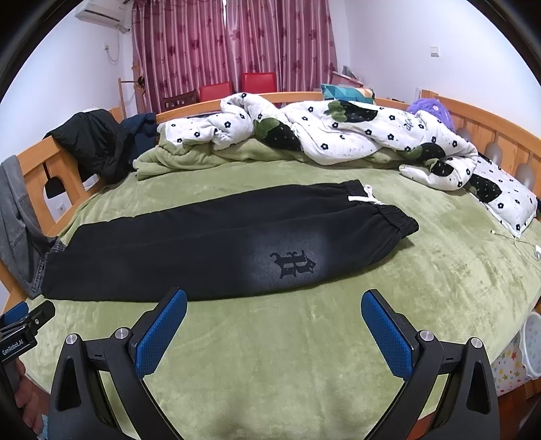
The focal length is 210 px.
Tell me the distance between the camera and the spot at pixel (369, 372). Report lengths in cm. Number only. 19.9
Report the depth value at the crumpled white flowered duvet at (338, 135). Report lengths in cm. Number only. 67.8
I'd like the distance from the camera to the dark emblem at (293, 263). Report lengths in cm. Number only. 34.4
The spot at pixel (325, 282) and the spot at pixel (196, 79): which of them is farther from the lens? spot at pixel (196, 79)
